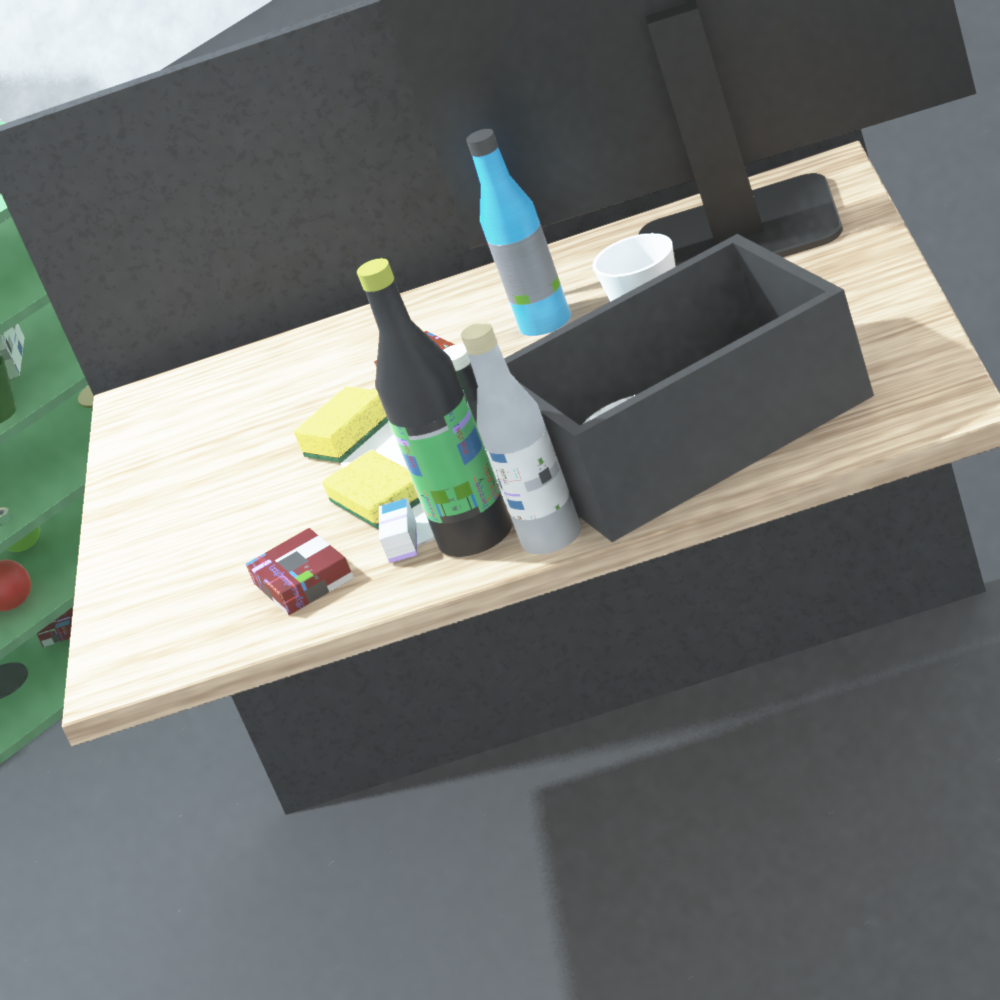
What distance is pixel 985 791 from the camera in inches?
120.88

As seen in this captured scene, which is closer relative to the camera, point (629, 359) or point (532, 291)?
point (629, 359)

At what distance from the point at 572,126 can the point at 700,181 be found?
151 millimetres

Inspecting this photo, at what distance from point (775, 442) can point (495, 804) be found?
989mm

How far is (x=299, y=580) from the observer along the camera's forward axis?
99.92 inches

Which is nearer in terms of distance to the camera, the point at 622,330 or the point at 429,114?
the point at 622,330

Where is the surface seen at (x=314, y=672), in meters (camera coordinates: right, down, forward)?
(-0.237, 0.220, 3.368)

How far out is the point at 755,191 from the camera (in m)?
2.98

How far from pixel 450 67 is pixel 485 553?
58.5 centimetres

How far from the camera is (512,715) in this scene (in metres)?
3.43

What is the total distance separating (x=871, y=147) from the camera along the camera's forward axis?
181.04 inches

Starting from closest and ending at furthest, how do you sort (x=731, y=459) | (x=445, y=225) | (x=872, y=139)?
(x=731, y=459) < (x=445, y=225) < (x=872, y=139)

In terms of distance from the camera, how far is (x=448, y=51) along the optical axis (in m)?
2.79

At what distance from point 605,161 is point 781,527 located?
0.66 meters

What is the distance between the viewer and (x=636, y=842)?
319.4 centimetres

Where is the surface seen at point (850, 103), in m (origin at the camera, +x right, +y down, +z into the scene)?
(0.378, -0.427, 2.839)

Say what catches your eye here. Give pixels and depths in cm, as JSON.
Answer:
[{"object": "sponge", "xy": [341, 425], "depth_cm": 275.6}, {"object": "bottle", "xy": [519, 449], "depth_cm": 242.9}]

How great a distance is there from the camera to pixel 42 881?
3521mm
